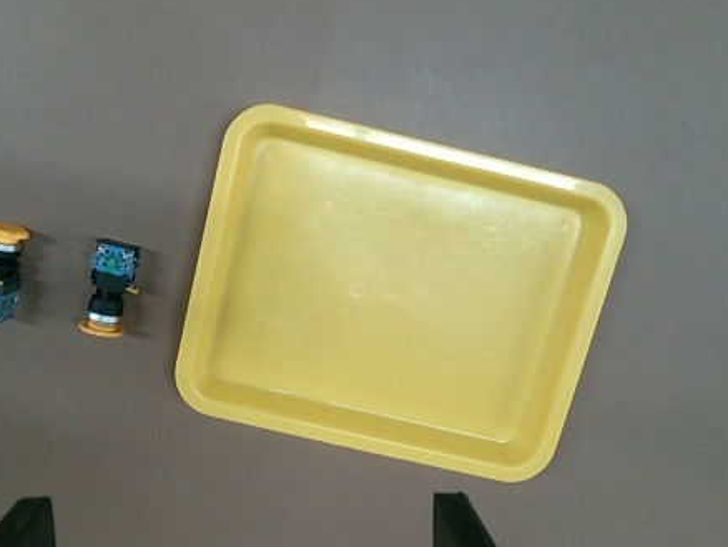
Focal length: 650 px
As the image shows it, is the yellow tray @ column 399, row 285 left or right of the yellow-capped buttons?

right

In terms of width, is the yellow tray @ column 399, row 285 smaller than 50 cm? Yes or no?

yes

